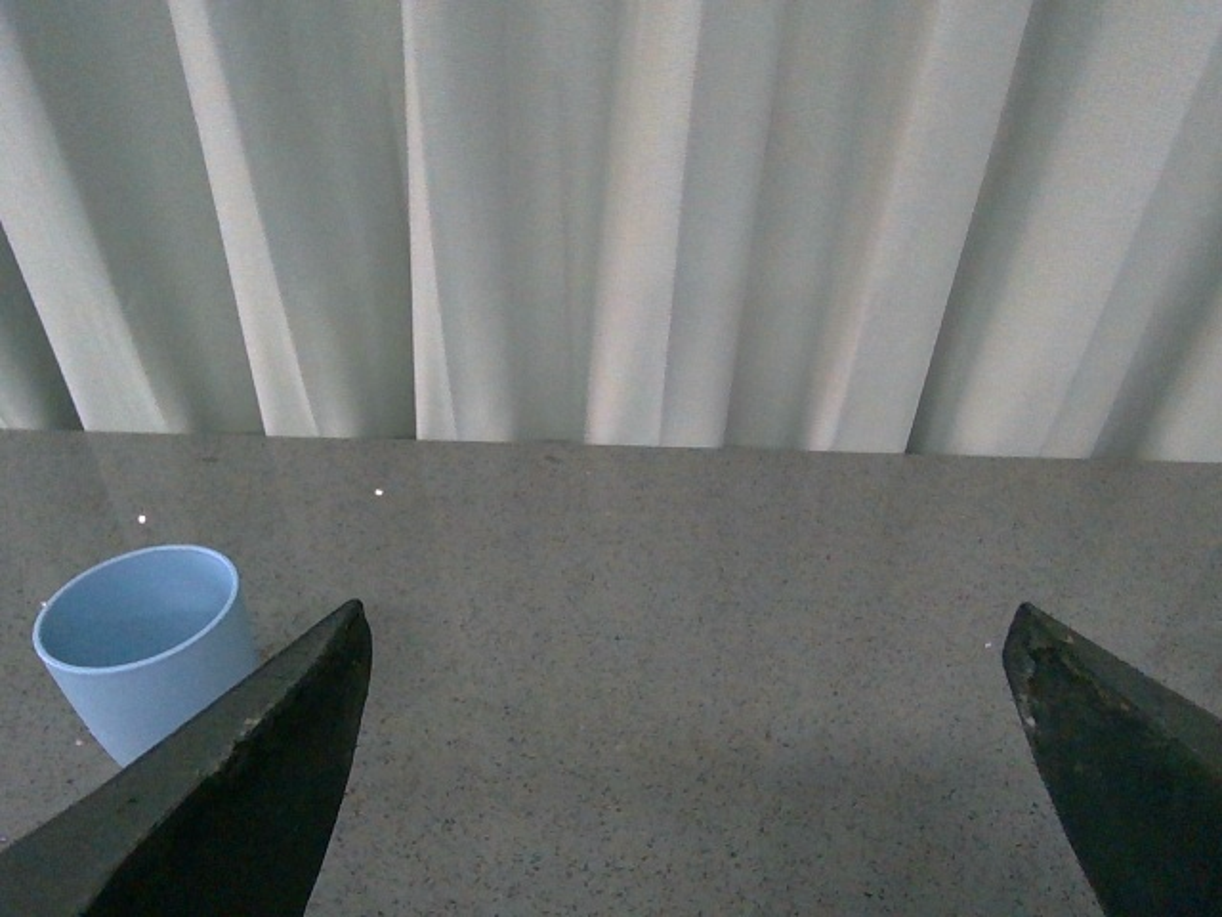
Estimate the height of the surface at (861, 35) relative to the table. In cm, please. 32.6 cm
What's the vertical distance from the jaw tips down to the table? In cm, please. 25.9 cm
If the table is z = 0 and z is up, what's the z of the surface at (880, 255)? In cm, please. 18.3 cm
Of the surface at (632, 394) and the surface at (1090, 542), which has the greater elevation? the surface at (632, 394)
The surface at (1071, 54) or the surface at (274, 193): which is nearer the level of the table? the surface at (274, 193)
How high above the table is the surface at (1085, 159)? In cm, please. 25.5 cm
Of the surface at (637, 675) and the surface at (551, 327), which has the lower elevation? the surface at (637, 675)
